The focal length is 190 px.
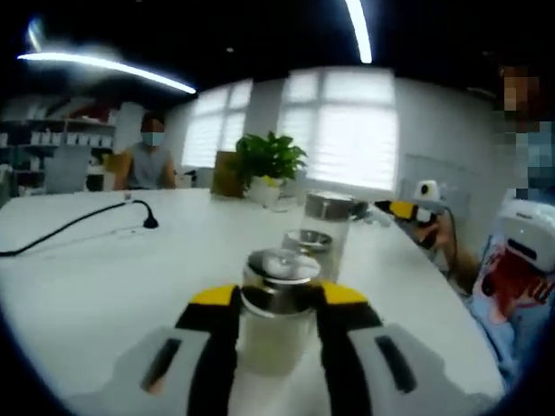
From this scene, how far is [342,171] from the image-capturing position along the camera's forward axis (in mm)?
2288

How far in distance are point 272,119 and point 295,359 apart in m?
3.012

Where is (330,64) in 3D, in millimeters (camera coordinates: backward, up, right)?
(-2190, 2177, 802)

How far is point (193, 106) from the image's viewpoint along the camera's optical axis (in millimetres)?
3670

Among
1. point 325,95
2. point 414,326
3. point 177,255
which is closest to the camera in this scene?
point 414,326

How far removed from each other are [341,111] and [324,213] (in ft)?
8.332

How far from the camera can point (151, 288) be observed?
0.546 ft

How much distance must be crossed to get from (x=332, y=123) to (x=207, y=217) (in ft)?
7.647

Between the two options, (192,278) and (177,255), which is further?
(177,255)

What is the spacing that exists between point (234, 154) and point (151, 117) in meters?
0.896

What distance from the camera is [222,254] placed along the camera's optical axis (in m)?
0.300

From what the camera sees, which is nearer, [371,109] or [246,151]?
[246,151]

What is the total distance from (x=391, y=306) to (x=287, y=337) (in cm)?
17.2

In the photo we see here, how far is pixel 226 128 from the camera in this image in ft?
10.427

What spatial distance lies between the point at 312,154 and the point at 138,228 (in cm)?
240.4

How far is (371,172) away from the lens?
6.926ft

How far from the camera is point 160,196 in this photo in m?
0.729

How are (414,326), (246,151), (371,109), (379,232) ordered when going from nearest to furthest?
1. (414,326)
2. (379,232)
3. (246,151)
4. (371,109)

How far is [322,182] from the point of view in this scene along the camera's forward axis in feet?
7.891

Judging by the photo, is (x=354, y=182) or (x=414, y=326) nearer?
(x=414, y=326)

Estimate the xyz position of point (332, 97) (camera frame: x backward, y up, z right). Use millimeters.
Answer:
(-2254, 1553, 780)

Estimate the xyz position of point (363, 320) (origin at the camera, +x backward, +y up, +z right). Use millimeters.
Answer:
(-69, -52, 39)

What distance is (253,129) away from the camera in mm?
2884
